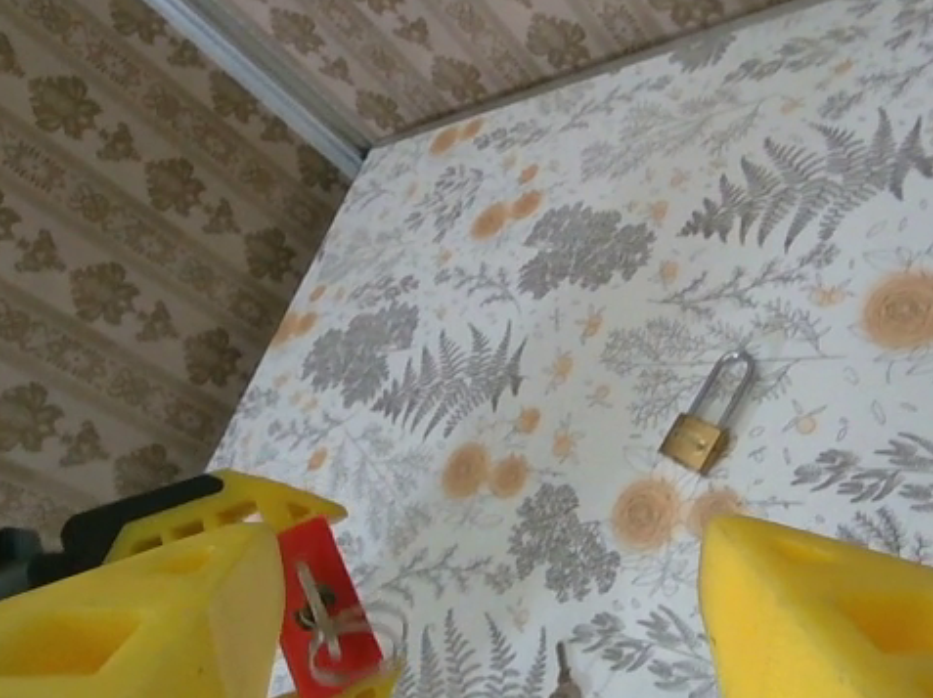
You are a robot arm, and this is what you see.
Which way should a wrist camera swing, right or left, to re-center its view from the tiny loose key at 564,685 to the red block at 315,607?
Left.
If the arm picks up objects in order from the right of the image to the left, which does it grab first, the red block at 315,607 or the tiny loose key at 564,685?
The tiny loose key.
